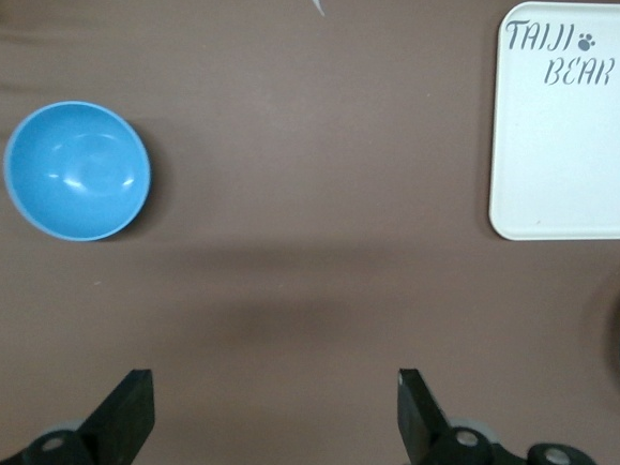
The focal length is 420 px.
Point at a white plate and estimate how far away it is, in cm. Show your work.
Pixel: (568, 149)
Endpoints: (565, 3), (565, 238)
Size in pixels = 238 - 3 = 235 px
Actual size ~ 26.4 cm
Depth = focal length * actual size / size in pixels = 420 * 26.4 / 235 = 47.2 cm
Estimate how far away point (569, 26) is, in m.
0.46
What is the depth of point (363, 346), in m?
0.49
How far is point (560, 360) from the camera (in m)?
0.51
